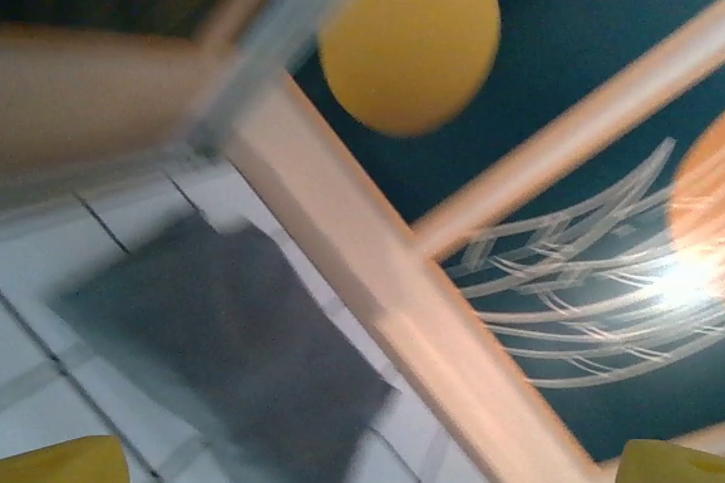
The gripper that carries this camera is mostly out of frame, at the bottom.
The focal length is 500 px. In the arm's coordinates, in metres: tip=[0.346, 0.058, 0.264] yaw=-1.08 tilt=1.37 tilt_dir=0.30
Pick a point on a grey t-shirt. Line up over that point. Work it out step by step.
Grey t-shirt: pixel (230, 343)
Where the gripper would land: below the image
Gap right in the image ≈ 0.062 m
Gap up in the image ≈ 0.208 m
Image right, in the arm's axes = (cos(yaw), sin(yaw)) = (cos(-1.08), sin(-1.08)) = (0.471, -0.882)
Image up, in the arm's axes = (-sin(yaw), cos(yaw)) = (0.882, 0.471)
Move = gap right * image right + gap up * image up = 0.062 * (0.471, -0.882) + 0.208 * (0.882, 0.471) = (0.213, 0.043) m
New position = tip + move = (0.346, 0.058) + (0.213, 0.043) = (0.559, 0.101) m
Distance to move = sqrt(0.213^2 + 0.043^2) = 0.217 m
Lined up to begin with (within 0.02 m)? 0.217 >= 0.02, so no
